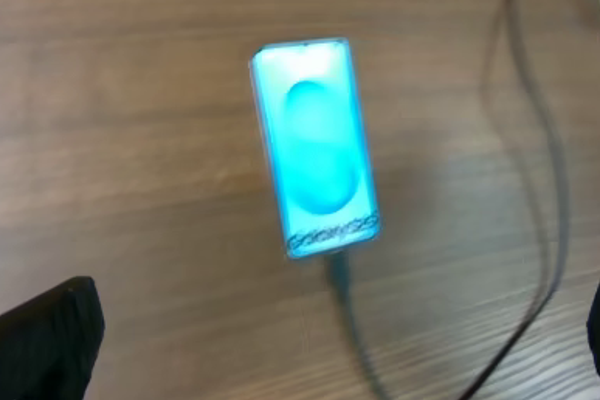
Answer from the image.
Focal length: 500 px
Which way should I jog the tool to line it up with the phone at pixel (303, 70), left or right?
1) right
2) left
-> 2) left
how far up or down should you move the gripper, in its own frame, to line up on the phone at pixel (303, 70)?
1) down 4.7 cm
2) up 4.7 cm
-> 1) down 4.7 cm
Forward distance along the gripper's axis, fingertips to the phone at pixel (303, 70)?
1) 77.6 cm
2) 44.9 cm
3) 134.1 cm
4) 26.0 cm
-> 4) 26.0 cm
